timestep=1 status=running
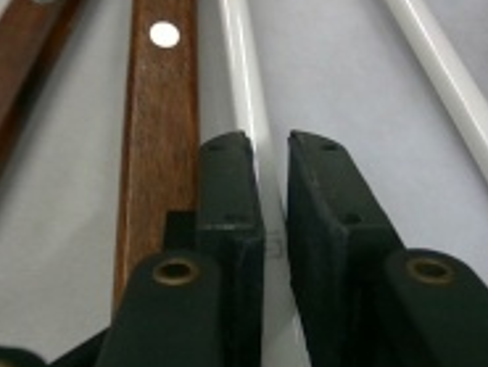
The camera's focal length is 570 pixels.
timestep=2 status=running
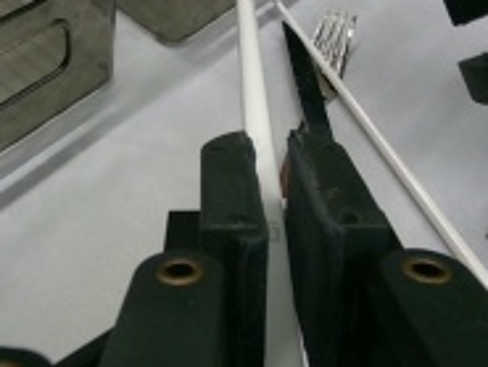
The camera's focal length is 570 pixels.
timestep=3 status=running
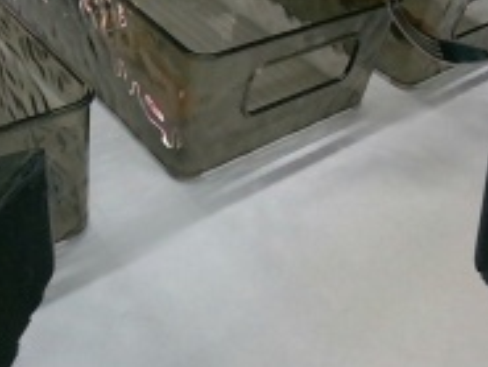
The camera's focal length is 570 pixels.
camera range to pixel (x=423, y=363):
24.4 cm
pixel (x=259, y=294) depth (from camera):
25.4 cm
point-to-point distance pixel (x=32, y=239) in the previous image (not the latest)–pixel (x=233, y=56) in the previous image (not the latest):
15.5 cm
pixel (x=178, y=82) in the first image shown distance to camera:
11.4 cm
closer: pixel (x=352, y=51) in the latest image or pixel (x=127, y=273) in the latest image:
pixel (x=127, y=273) in the latest image
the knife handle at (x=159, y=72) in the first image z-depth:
11.4 cm
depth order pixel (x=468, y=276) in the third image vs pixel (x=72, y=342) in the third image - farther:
pixel (x=468, y=276) in the third image
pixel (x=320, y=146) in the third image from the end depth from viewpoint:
9.4 cm
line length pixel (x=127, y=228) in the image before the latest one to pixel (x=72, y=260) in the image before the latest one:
2.8 cm
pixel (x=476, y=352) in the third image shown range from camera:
25.2 cm
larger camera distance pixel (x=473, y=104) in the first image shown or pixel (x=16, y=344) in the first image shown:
pixel (x=473, y=104) in the first image shown
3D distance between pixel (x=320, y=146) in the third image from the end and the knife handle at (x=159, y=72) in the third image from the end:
3.9 cm
